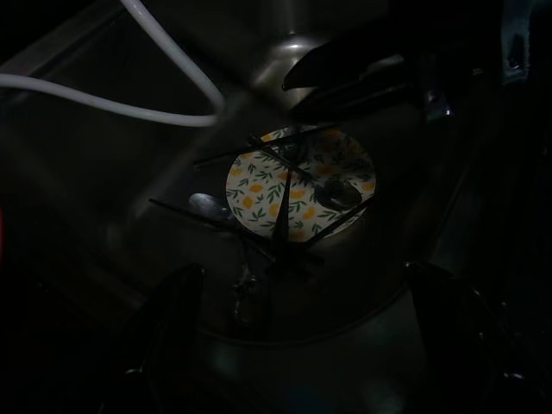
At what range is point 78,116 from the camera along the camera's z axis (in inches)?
13.47

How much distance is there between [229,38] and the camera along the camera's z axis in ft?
1.555

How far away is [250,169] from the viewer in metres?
0.452

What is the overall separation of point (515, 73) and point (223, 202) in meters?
0.323

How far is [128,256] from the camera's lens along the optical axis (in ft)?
1.241

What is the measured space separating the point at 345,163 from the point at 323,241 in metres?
0.115

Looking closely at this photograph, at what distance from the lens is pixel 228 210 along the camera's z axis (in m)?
0.417

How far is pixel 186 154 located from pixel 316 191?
0.588 ft

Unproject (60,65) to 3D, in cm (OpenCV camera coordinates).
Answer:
(-20.3, -13.3, 32.4)

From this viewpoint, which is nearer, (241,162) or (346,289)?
(346,289)

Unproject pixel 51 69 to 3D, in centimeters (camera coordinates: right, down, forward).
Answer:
(-20.8, -12.7, 31.9)

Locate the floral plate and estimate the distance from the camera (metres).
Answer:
[298, 185], 0.428 metres

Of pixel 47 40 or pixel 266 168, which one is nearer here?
pixel 47 40

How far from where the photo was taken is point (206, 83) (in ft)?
0.871

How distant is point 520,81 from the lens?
6.40 inches

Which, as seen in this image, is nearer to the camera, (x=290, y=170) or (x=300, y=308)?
(x=300, y=308)

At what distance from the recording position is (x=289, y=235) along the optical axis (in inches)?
15.33

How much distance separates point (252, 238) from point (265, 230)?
0.017 metres
